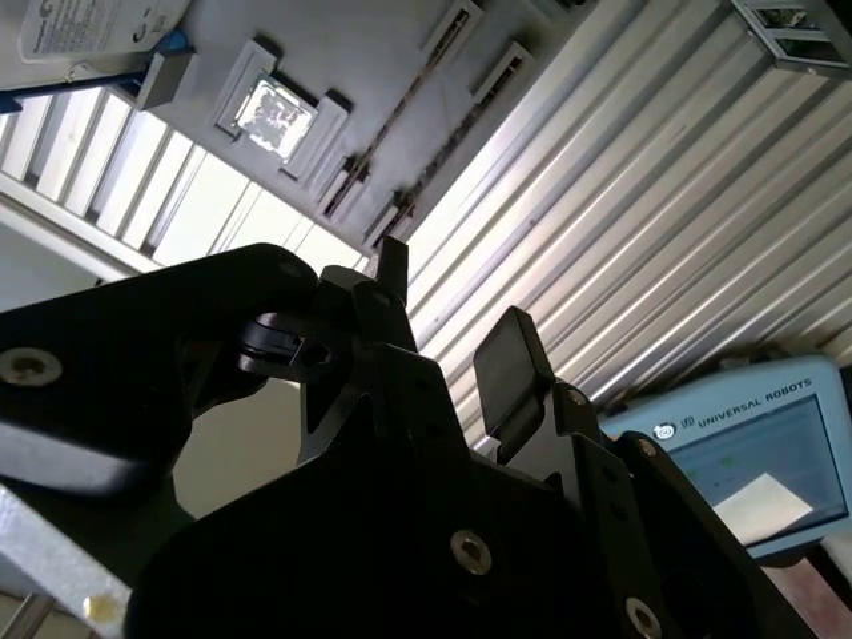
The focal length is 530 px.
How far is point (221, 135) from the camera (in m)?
0.307
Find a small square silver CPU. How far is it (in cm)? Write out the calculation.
Pixel: (276, 119)
Opposite edges: (246, 99), (303, 136)
Size in the image = sqrt((303 - 246)^2 + (136 - 99)^2) = 68 px
Actual size: about 3.7 cm
Depth = focal length * actual size / size in the image = 530 * 3.7 / 68 = 28.8 cm
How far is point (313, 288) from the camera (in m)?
0.109
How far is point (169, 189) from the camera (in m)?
0.341
